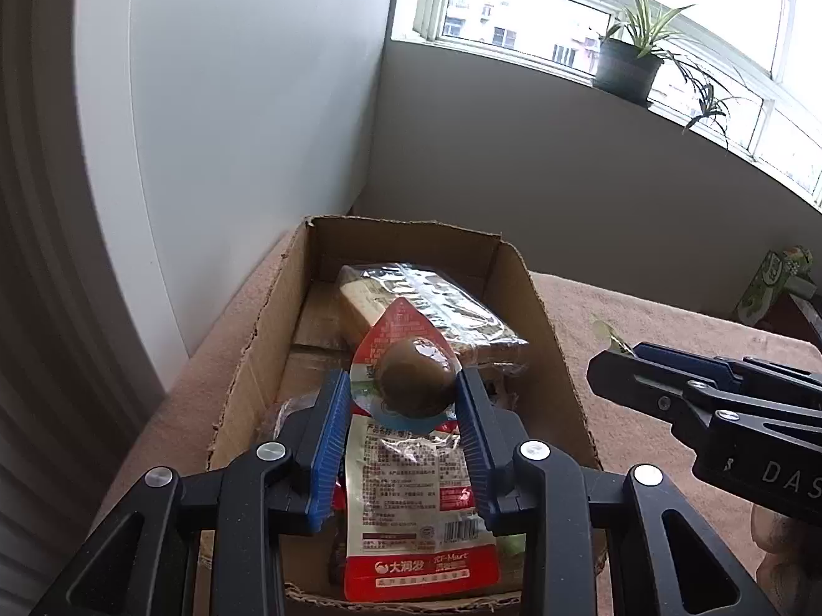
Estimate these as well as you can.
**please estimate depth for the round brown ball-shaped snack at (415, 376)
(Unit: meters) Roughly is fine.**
0.11 meters.

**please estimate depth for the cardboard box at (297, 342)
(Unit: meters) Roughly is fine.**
0.26 meters.

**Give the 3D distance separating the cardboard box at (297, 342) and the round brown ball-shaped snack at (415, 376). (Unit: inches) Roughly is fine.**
6 inches.

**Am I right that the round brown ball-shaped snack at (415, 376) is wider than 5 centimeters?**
Nope.

